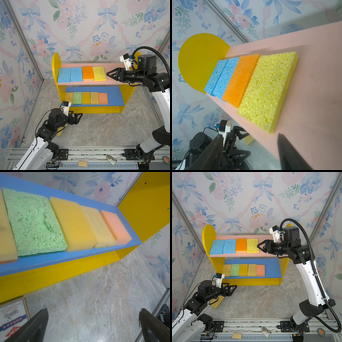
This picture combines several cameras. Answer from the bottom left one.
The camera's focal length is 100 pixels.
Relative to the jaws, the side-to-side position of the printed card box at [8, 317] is 166 mm to the left.
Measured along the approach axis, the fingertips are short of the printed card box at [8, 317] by 60 mm.
